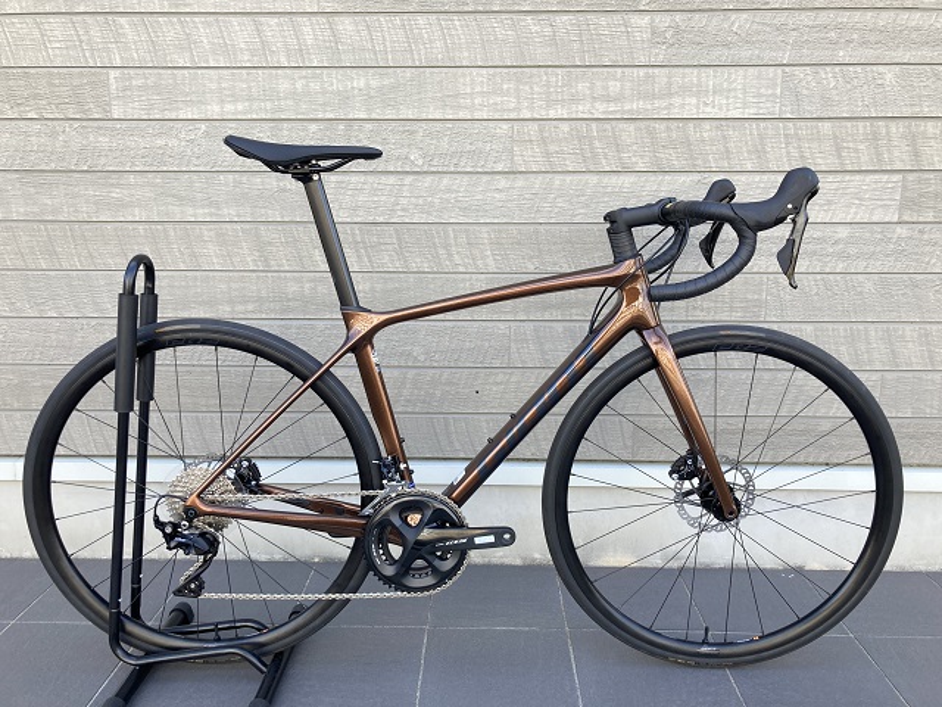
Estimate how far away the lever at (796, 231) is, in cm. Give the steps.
Opposite edges: (815, 187), (793, 289)
Real span ≈ 15.5 cm
Apparent span = √((815 − 793)² + (289 − 187)²) = 104 px
Focal length ≈ 760 px
Depth = focal length × real span / apparent span = 760 × 15.5 / 104 = 113.3 cm
